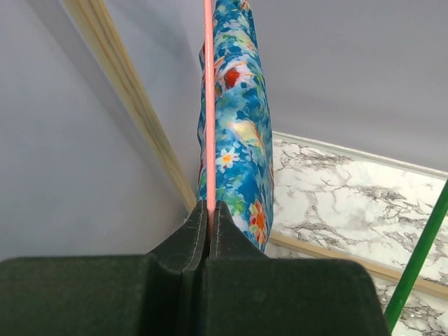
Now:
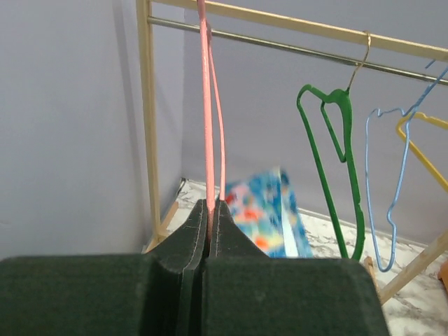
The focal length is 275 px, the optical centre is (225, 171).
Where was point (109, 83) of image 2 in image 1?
[15, 56]
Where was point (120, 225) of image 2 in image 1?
[138, 230]
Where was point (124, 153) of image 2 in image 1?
[113, 150]
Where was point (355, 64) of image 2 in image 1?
out of view
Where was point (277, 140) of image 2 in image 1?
[367, 68]
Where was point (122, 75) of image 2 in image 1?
[45, 25]
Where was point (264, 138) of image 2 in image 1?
[344, 67]
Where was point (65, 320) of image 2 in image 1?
on the gripper
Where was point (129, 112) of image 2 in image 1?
[96, 87]
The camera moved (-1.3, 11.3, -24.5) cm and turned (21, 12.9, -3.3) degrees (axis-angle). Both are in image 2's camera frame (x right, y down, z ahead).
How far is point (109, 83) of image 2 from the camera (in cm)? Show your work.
In image 1: (15, 56)
Lens distortion: small
Without the rotation = (15, 56) rotated by (-21, -12.9, 3.3) degrees = (-70, 136)
Parallax in x = -70 - 109 = -179 px
Pixels from centre = -70 - 225 = -295 px
Depth = (focal length × move right - pixels from centre × move ahead) / parallax = (275 × (-1.3) - (-295) × (-24.5)) / (-179) = (-357.5 - 7227.5) / (-179) = -7585 / (-179) = 42.4 cm
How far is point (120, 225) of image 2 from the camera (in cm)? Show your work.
In image 1: (138, 230)
Lens distortion: small
Without the rotation = (138, 230) rotated by (-21, -12.9, 3.3) degrees = (31, 357)
Parallax in y = 357 - 225 = 132 px
Pixels from centre = 357 - 171 = 186 px
Depth = (focal length × move down - pixels from centre × move ahead) / parallax = (275 × 11.3 - 186 × (-24.5)) / 132 = (3107.5 - (-4557)) / 132 = 7664.5 / 132 = 58.1 cm
